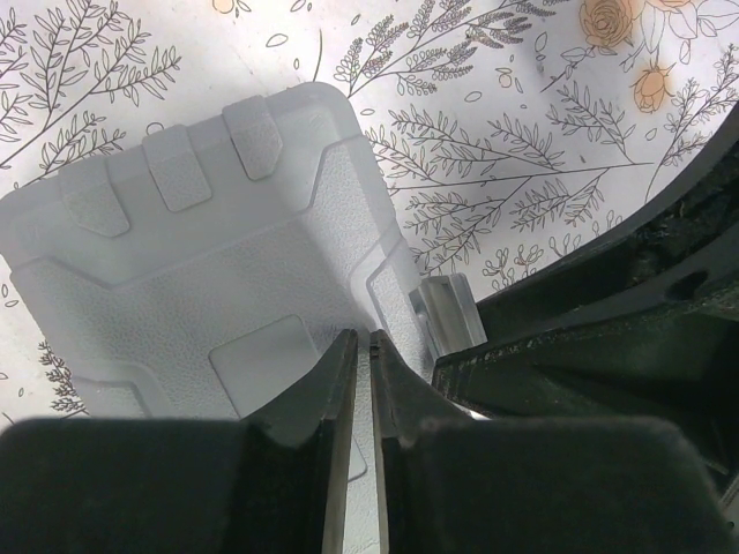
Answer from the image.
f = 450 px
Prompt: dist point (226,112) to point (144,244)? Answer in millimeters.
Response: About 46 mm, straight-line.

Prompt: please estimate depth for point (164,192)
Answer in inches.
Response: Roughly 5.1 in.

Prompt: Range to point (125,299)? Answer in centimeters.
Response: Somewhere near 13.4 cm.

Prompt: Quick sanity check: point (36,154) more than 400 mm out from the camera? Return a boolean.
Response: False

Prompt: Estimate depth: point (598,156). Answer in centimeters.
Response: Close to 20.8 cm.

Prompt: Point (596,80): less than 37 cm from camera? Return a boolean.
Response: True

